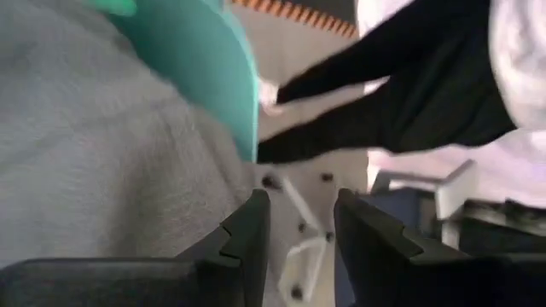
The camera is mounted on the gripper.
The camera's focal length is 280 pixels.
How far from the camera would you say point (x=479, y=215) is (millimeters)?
768
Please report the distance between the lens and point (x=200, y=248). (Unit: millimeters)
62
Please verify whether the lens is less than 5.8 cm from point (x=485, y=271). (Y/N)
Y
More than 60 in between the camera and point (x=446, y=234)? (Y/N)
N
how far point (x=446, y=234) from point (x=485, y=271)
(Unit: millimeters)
915
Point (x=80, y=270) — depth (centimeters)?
3.5
